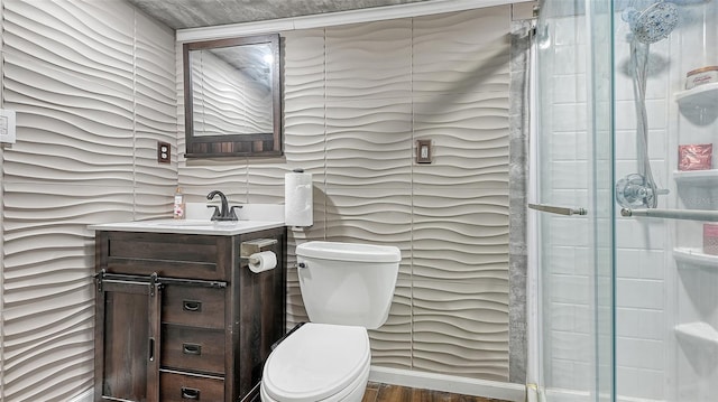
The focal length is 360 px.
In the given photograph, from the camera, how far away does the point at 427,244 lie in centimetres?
202

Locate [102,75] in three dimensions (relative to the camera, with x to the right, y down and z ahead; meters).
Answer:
(-1.34, -0.66, 1.89)

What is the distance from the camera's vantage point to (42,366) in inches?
62.7

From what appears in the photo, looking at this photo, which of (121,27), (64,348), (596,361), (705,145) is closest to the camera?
(705,145)

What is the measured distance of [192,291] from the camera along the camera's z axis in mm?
1692

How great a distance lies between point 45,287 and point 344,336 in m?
1.35

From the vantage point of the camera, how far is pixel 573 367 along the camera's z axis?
1280 millimetres

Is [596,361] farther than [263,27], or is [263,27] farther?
[263,27]

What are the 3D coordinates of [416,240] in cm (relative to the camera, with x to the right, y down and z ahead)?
(32, 22, 204)

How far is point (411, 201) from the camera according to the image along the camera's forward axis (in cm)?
204

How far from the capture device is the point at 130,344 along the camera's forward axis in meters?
1.75

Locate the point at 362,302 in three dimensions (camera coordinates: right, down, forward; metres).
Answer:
(0.02, 0.50, 1.76)

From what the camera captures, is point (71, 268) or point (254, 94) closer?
point (71, 268)

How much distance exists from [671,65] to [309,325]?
163cm

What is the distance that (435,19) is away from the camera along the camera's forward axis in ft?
6.57

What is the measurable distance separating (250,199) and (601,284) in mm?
1856

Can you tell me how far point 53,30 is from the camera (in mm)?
1646

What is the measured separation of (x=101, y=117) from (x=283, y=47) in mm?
1061

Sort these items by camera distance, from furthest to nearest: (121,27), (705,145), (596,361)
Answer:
(121,27)
(596,361)
(705,145)

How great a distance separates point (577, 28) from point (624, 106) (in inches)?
17.4

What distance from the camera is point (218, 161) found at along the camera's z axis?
2.32 m

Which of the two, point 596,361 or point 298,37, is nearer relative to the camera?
point 596,361

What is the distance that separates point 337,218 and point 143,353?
1168 mm
